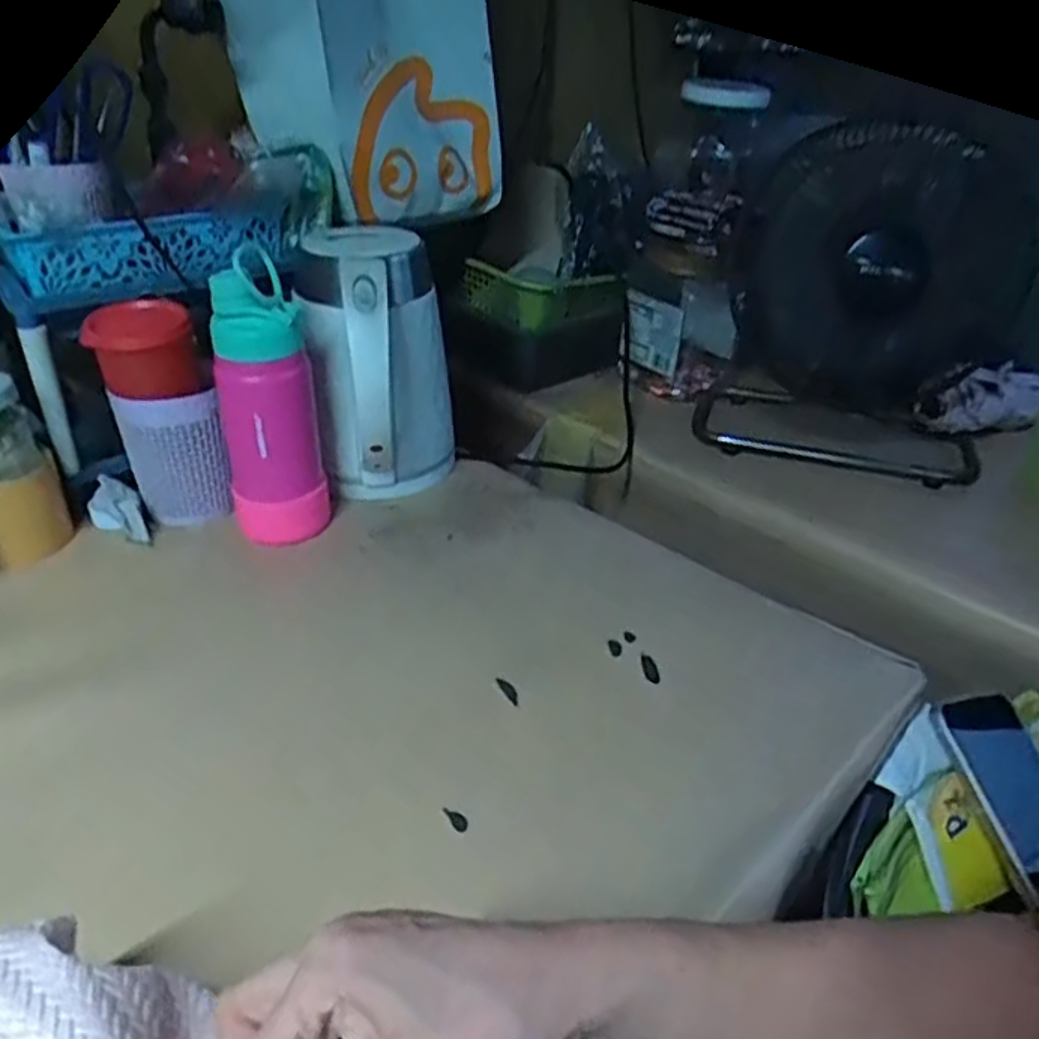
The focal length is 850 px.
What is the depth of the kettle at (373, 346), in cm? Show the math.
Edge pixels: (350, 225), (403, 495)
Actual size ~ 23.8 cm
Size in the image = sqrt((403 - 350)**2 + (495 - 225)**2) = 275 px
Depth = focal length * actual size / size in the image = 850 * 23.8 / 275 = 73.6 cm
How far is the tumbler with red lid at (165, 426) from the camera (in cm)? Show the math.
Edge pixels: (126, 302), (198, 525)
Actual size ~ 19.2 cm
Size in the image = sqrt((198 - 126)**2 + (525 - 302)**2) = 234 px
Depth = focal length * actual size / size in the image = 850 * 19.2 / 234 = 69.7 cm
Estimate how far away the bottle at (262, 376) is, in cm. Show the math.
Edge pixels: (245, 243), (289, 544)
Actual size ~ 24.1 cm
Size in the image = sqrt((289 - 245)**2 + (544 - 243)**2) = 304 px
Depth = focal length * actual size / size in the image = 850 * 24.1 / 304 = 67.4 cm
